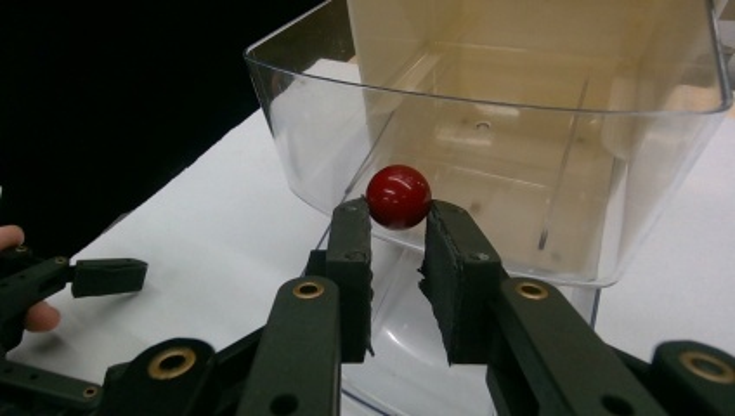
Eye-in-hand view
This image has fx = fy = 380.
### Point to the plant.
I don't see the plant anywhere in the frame.

### Any small red ball knob in view? True or false?
true

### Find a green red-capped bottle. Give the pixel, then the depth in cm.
I can't spot any green red-capped bottle.

